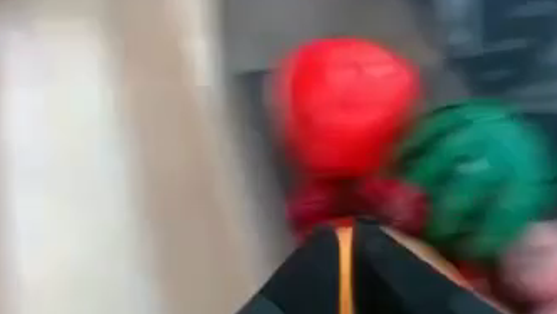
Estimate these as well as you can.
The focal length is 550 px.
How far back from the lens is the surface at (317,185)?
212 millimeters or so.
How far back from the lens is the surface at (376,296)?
82 millimeters or so.
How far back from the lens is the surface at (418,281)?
78 millimeters or so.
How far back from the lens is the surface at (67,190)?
222 millimeters or so.
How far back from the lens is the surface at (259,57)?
264 millimeters or so.
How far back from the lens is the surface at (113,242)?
213 millimeters or so.
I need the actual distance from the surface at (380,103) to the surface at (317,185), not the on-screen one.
About 40 millimeters.
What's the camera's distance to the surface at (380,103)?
Its depth is about 203 millimeters.
